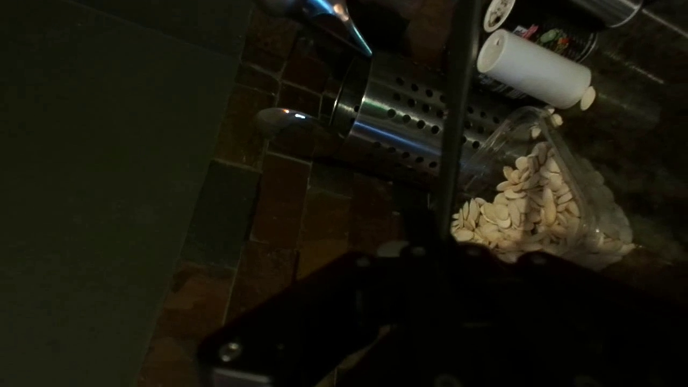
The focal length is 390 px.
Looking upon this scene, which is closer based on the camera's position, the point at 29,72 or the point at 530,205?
the point at 530,205

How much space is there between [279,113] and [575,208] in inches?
9.42

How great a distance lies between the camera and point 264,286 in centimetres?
33.7

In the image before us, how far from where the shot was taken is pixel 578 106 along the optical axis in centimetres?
35.0

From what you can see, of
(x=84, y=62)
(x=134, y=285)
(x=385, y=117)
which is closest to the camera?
(x=134, y=285)

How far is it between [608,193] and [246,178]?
0.30m

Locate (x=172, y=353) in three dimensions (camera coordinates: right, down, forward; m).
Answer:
(-0.128, 0.117, 0.290)

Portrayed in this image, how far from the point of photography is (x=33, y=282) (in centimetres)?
28.2

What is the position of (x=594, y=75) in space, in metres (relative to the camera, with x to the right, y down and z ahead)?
(0.215, -0.104, 0.343)

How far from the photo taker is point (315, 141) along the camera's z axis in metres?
0.37

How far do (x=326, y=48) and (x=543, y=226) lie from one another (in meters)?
0.28

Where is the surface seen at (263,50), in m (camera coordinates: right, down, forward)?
(-0.092, -0.159, 0.434)

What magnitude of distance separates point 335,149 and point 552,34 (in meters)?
0.21

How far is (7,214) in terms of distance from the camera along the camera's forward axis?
297 mm

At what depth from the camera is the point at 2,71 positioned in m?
0.35

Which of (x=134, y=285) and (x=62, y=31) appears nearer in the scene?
(x=134, y=285)

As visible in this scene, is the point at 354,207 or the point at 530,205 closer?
the point at 530,205

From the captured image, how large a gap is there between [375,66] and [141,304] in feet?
0.89

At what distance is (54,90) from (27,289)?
0.18 meters

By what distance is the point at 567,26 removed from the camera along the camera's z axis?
1.112ft

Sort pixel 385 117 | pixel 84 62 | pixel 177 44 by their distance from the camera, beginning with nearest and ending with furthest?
pixel 385 117
pixel 84 62
pixel 177 44

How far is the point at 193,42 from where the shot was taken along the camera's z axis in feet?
1.44

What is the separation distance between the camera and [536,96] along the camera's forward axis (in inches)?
14.20
